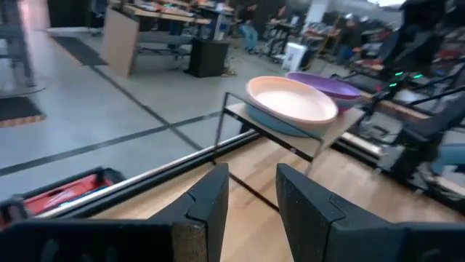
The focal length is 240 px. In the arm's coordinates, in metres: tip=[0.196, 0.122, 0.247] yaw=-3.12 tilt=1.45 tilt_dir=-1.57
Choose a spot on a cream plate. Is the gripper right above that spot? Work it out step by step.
Cream plate: pixel (291, 101)
Spot straight below the gripper: below the picture
Gap right in the picture ≈ 0.125 m
Gap up in the picture ≈ 0.375 m
Picture right, in the arm's axes = (cos(yaw), sin(yaw)) = (cos(-3.12), sin(-3.12)) = (-1.000, -0.022)
Picture up, in the arm's axes = (-sin(yaw), cos(yaw)) = (0.022, -1.000)
Move = gap right * picture right + gap up * picture up = 0.125 * (-1.000, -0.022) + 0.375 * (0.022, -1.000) = (-0.117, -0.378) m
New position = tip + move = (0.196, 0.122) + (-0.117, -0.378) = (0.079, -0.256) m
Length of the move = sqrt((-0.117)^2 + (-0.378)^2) = 0.396 m
Lined up (within 0.02 m)? 0.396 >= 0.02, so no
